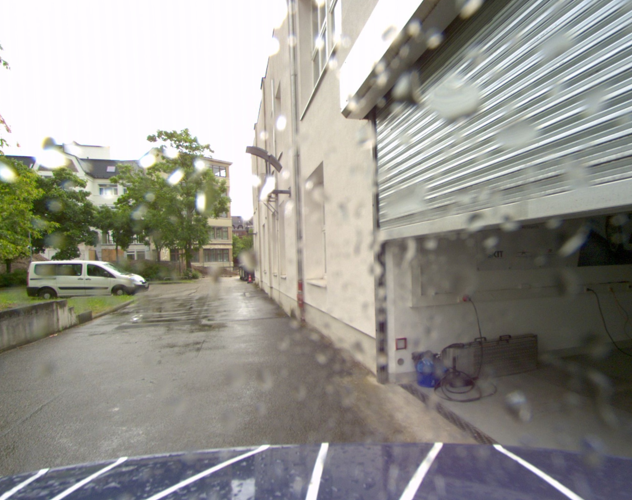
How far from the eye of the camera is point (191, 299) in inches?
609

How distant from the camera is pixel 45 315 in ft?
25.5

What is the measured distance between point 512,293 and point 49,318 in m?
9.58

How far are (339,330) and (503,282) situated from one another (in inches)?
96.8

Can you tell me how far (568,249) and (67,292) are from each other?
19.1 metres

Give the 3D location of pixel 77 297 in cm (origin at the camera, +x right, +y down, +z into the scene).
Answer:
(-1102, 225, 1583)

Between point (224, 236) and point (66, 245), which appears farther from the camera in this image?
point (224, 236)

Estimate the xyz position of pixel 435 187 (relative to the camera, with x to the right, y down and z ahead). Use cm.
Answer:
(96, -49, 269)

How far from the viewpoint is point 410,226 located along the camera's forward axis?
120 inches

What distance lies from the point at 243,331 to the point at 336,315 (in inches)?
143

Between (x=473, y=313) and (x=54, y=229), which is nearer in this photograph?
(x=473, y=313)

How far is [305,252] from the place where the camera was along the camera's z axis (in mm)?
7819

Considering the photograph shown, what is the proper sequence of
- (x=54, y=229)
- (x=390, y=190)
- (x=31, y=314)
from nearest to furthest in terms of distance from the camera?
(x=390, y=190) → (x=31, y=314) → (x=54, y=229)

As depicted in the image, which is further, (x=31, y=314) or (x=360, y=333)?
(x=31, y=314)

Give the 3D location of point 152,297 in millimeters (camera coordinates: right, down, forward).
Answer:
(-8434, 2489, 17525)

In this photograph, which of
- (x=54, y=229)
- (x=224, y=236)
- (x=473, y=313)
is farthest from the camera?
(x=224, y=236)

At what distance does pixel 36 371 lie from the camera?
5.50 metres

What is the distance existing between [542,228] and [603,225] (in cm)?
30

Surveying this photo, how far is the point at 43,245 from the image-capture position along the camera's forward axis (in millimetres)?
29550

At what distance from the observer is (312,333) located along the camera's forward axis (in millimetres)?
6748

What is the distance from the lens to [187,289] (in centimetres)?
2101

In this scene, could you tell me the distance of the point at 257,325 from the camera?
29.5 ft

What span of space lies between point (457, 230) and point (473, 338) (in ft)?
7.33
